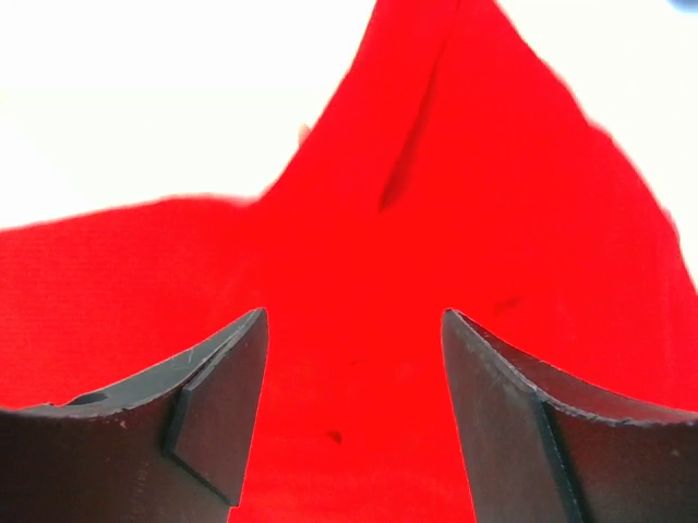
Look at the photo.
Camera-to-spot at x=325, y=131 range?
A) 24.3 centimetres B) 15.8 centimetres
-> A)
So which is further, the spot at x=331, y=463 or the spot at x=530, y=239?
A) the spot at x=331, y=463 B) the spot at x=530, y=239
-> A)
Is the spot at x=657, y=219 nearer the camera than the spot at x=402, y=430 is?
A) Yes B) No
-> A)
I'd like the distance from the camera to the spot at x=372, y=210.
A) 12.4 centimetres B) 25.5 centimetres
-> B)
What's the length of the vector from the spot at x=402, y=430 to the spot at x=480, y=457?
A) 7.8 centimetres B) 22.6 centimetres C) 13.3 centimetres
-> B)
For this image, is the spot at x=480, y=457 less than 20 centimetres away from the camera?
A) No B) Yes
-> B)
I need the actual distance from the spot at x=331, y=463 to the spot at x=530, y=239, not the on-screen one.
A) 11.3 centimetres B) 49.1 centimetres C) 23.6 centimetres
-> C)
